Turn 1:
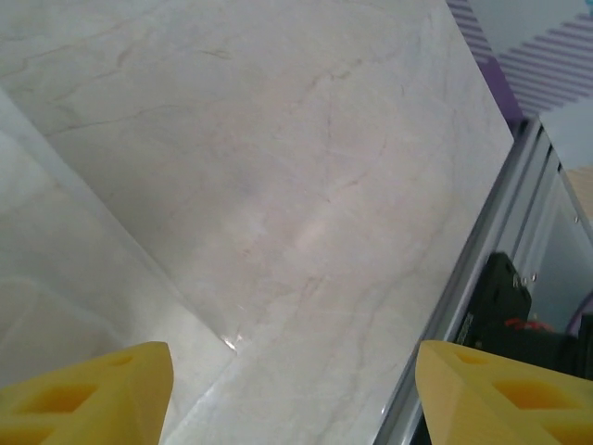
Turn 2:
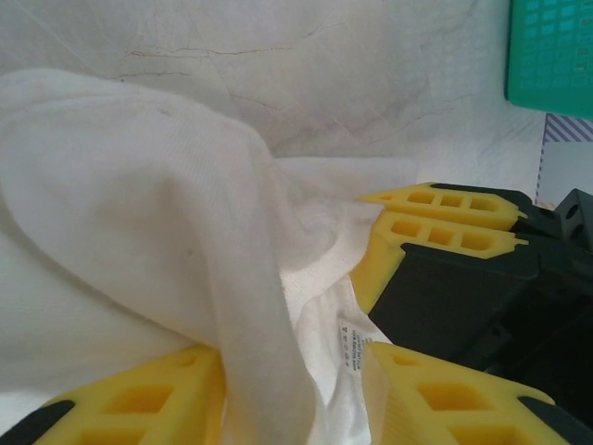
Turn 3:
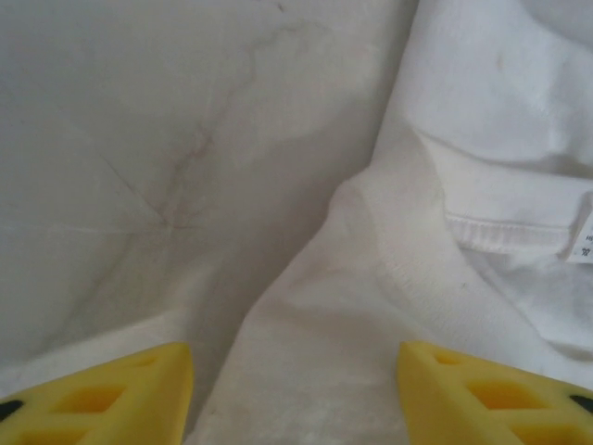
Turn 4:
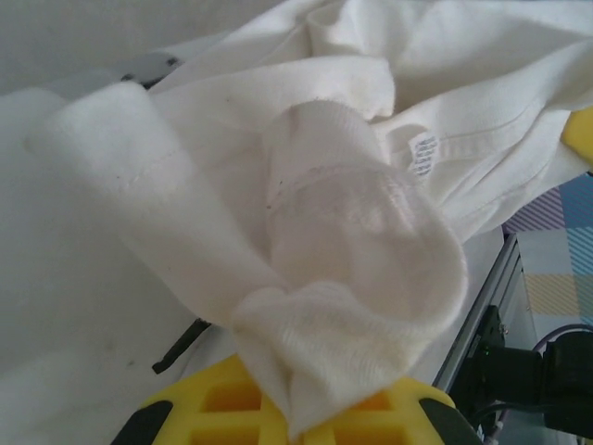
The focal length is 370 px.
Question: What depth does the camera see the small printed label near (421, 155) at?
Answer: Depth: 0.132 metres.

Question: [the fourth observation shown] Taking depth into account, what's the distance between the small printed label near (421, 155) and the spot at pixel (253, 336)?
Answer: About 0.098 metres.

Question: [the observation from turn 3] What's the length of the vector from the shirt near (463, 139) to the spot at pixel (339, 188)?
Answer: I'd say 0.049 metres.

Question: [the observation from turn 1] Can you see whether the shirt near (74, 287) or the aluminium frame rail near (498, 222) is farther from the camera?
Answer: My answer is the aluminium frame rail.

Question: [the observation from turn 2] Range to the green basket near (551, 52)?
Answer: Its depth is about 0.301 metres.

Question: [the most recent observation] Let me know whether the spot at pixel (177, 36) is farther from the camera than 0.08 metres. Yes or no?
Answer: Yes.

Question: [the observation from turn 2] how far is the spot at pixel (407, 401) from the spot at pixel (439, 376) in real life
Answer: 0.012 metres

